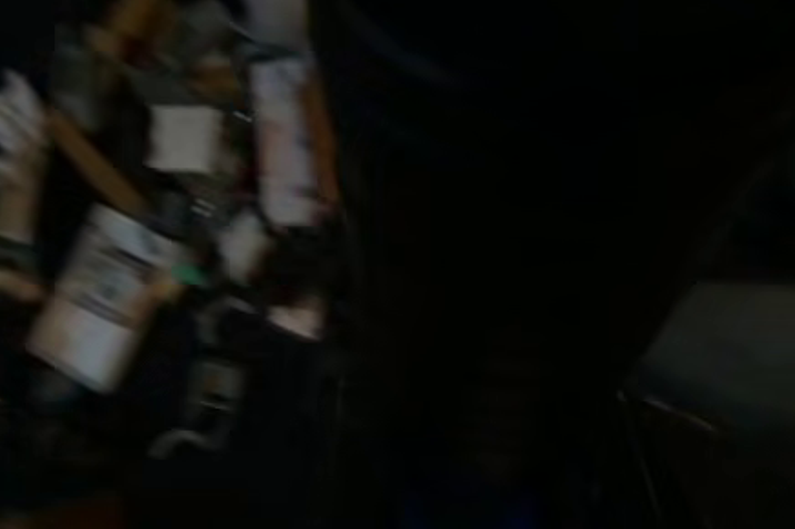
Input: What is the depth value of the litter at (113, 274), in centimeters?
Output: Roughly 70.5 centimeters
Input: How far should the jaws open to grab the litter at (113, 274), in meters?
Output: Roughly 0.096 meters
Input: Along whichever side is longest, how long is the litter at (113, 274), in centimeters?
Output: Roughly 16.0 centimeters
